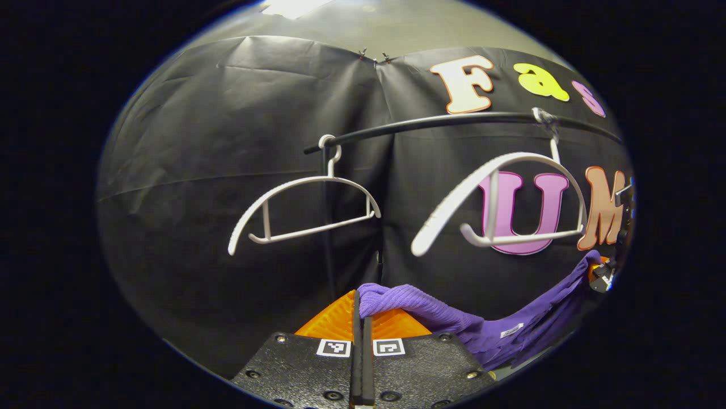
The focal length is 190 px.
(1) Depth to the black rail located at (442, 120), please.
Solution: 20.1cm.
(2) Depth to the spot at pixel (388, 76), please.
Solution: 67.0cm.
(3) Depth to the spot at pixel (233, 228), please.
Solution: 30.8cm.
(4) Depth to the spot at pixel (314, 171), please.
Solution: 43.8cm.
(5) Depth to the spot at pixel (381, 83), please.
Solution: 69.2cm.
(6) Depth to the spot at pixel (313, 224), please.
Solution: 44.2cm.
